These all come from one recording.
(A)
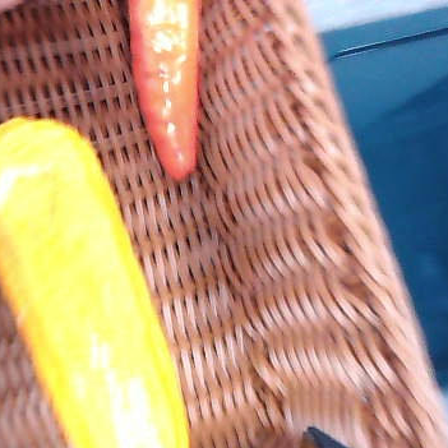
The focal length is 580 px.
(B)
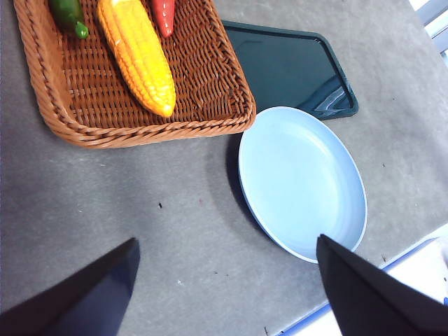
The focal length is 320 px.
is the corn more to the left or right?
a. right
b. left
b
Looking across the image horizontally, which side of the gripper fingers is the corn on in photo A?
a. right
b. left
b
